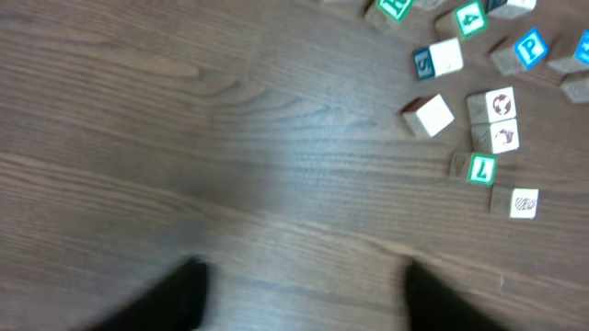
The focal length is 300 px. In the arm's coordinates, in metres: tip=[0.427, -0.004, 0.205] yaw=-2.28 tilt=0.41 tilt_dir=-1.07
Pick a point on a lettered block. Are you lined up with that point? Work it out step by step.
Lettered block: pixel (491, 105)
Going straight down, the gripper lands at: (262, 183)
Error right in the picture ≈ 0.227 m
Error up in the picture ≈ 0.083 m
Picture right, in the arm's axes = (cos(yaw), sin(yaw)) = (cos(-2.28), sin(-2.28)) = (-0.651, -0.759)
Picture up, in the arm's axes = (-sin(yaw), cos(yaw)) = (0.759, -0.651)
Move = error right × picture right + error up × picture up = 0.227 × (-0.651, -0.759) + 0.083 × (0.759, -0.651) = (-0.085, -0.226) m
Goal = tip + move = (0.427, -0.004) + (-0.085, -0.226) = (0.342, -0.230) m
Length of the move = √((-0.085)² + (-0.226)²) = 0.241 m
Lined up (within 0.02 m)? 0.241 ≥ 0.02, so no
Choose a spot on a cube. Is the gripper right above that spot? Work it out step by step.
Cube: pixel (513, 201)
Going straight down, the gripper lands at: (262, 183)
Error right in the picture ≈ 0.261 m
Error up in the picture ≈ -0.017 m
Picture right, in the arm's axes = (cos(yaw), sin(yaw)) = (cos(-2.28), sin(-2.28)) = (-0.651, -0.759)
Picture up, in the arm's axes = (-sin(yaw), cos(yaw)) = (0.759, -0.651)
Move = error right × picture right + error up × picture up = 0.261 × (-0.651, -0.759) + (-0.017) × (0.759, -0.651) = (-0.183, -0.187) m
Goal = tip + move = (0.427, -0.004) + (-0.183, -0.187) = (0.244, -0.191) m
Length of the move = √((-0.183)² + (-0.187)²) = 0.262 m
Lined up (within 0.02 m)? 0.262 ≥ 0.02, so no
